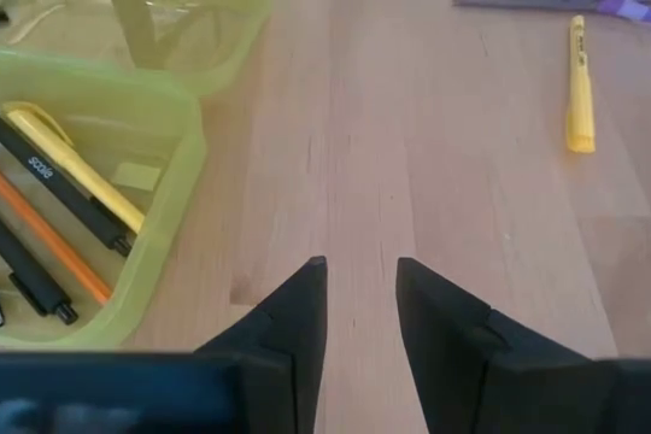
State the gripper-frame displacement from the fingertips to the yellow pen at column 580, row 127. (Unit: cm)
14.4 cm to the right, then 2.4 cm up, then 14.5 cm forward
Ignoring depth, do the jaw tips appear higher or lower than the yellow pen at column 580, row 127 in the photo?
lower
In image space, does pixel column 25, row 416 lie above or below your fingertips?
below
